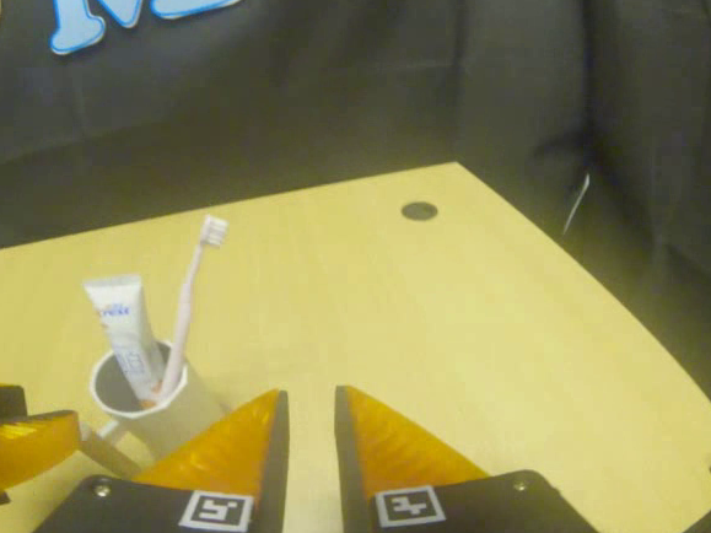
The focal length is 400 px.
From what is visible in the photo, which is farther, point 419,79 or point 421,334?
point 419,79

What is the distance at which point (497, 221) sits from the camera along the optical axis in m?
0.53

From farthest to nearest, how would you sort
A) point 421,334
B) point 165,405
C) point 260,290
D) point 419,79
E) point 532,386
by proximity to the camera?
point 419,79 → point 260,290 → point 421,334 → point 532,386 → point 165,405

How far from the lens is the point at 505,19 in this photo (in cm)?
46.9

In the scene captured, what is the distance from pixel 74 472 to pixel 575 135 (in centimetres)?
84.1

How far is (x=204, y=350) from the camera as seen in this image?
1.254 ft

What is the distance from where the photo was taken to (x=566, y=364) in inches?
12.83

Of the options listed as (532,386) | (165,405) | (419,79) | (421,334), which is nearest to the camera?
(165,405)

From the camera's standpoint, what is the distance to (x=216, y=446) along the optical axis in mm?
106

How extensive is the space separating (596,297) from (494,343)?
0.14 m

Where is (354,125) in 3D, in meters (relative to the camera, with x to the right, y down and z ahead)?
(0.002, -0.256, 0.598)

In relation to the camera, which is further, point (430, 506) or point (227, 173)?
point (227, 173)

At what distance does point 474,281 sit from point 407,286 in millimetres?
78

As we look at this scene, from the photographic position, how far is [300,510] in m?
0.24

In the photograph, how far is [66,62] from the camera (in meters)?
0.40

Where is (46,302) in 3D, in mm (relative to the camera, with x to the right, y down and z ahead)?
(-436, 74, 434)

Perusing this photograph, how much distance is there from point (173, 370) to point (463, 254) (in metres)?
0.37

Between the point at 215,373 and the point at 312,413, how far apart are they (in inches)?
4.28

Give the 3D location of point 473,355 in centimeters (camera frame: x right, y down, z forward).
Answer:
(11.2, 9.7, 35.4)

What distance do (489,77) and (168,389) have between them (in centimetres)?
64.3

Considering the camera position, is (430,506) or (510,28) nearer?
(430,506)

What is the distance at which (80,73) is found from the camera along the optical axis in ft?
1.39

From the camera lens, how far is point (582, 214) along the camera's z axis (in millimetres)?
625
